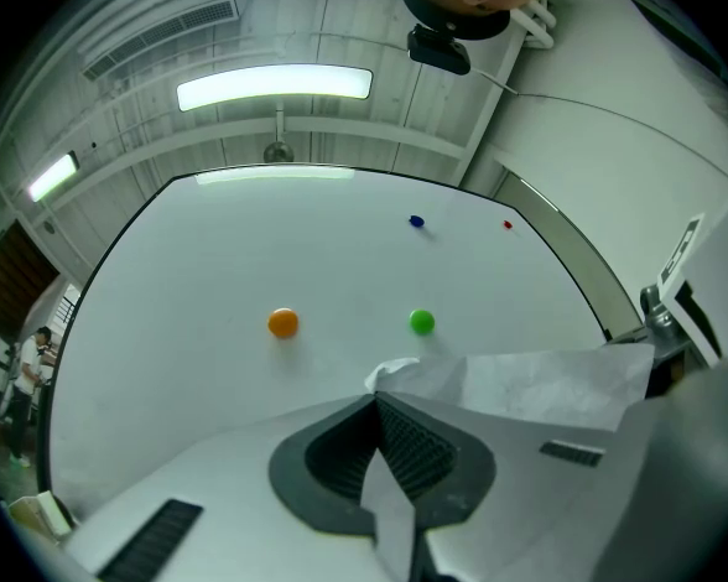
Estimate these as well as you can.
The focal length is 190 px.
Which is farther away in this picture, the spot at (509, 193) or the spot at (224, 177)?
spot at (509, 193)
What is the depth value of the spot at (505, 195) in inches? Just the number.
56.4
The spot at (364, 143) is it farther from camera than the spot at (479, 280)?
yes
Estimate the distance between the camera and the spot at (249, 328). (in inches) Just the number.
6.9
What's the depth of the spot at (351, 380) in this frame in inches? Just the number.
6.3
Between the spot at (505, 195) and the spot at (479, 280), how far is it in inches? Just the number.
74.6
